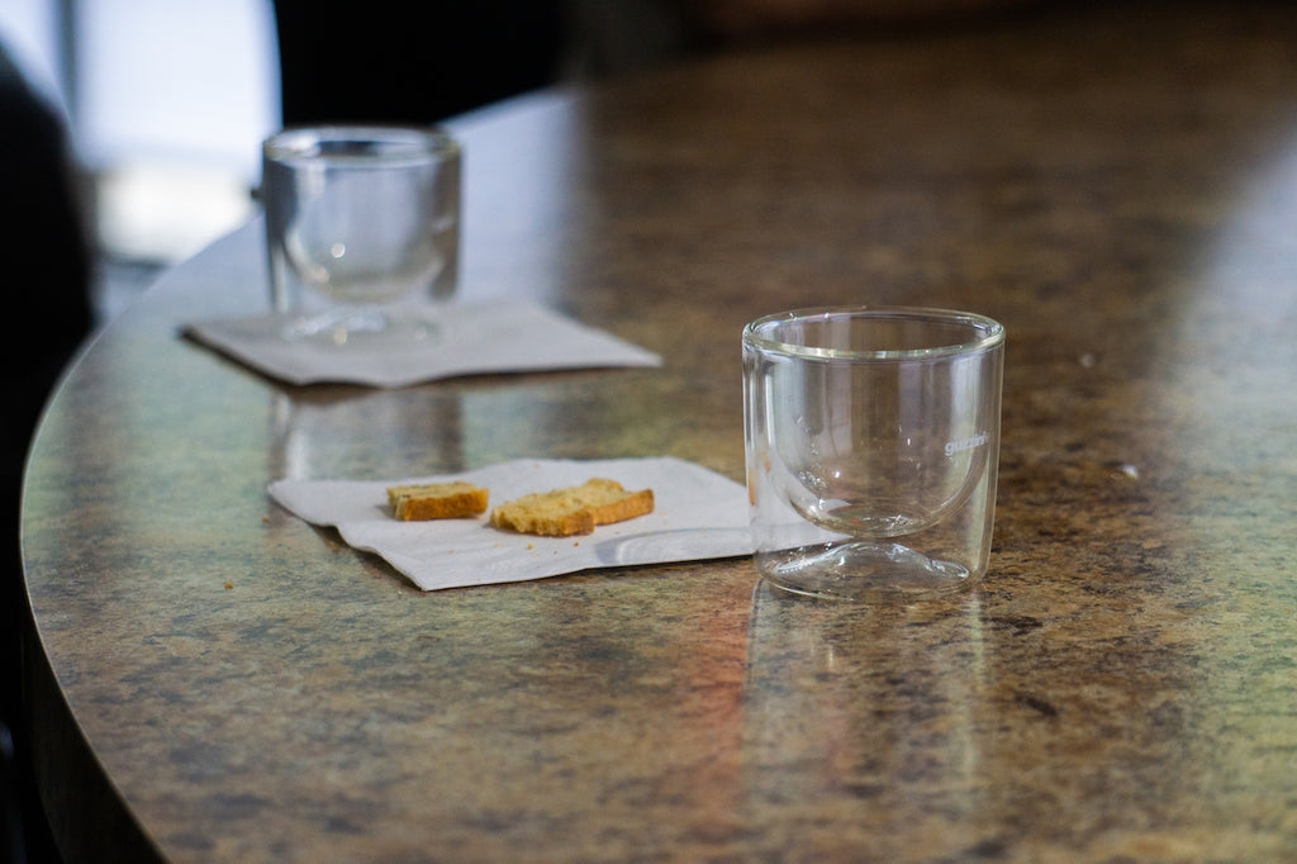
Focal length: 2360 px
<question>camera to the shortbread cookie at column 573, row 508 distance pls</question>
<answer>674 millimeters</answer>
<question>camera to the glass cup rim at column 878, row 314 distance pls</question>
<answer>665 millimeters</answer>
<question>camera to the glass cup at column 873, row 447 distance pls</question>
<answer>619 millimeters</answer>
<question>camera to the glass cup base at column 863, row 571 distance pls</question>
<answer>638 millimeters</answer>
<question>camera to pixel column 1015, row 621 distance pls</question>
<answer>613 millimeters</answer>
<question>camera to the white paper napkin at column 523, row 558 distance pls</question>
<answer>653 millimeters</answer>
